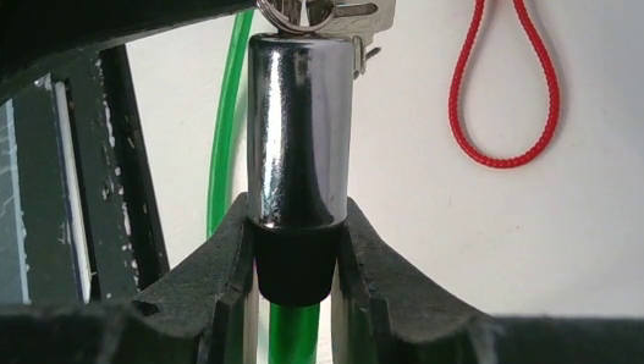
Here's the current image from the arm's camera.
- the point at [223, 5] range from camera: 13.3 cm
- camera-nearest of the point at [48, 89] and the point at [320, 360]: The point at [320, 360]
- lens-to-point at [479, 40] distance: 32.1 cm
